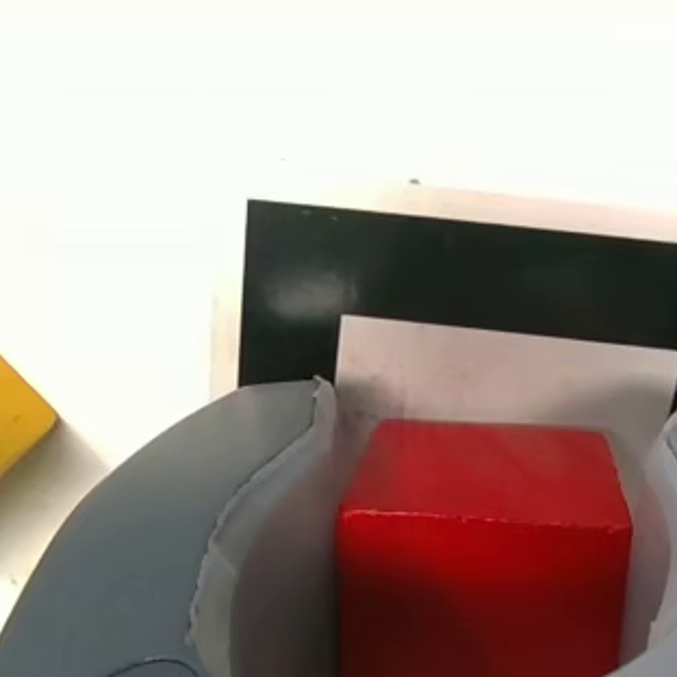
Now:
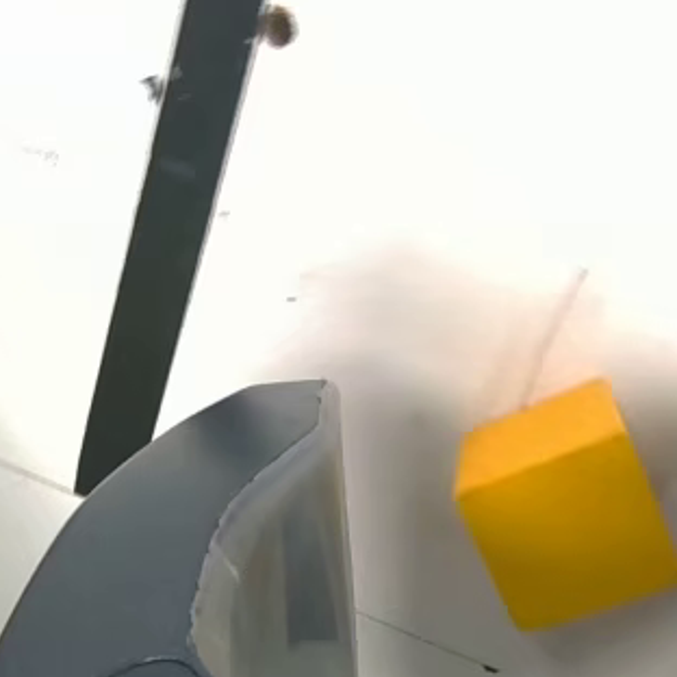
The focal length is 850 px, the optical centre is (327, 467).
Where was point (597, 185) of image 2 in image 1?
out of view
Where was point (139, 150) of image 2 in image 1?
out of view
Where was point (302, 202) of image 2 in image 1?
out of view
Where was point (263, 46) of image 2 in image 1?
out of view
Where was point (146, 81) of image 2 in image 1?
out of view
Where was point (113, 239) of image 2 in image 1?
out of view
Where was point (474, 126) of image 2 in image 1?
out of view
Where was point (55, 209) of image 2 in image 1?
out of view
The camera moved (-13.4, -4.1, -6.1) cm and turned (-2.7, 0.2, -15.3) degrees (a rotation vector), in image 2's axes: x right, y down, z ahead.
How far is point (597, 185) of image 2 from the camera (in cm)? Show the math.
In image 1: out of view, so can't triangulate
Depth ~ 19.7 cm
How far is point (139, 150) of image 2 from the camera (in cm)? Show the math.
In image 1: out of view, so can't triangulate
Depth ~ 21.4 cm
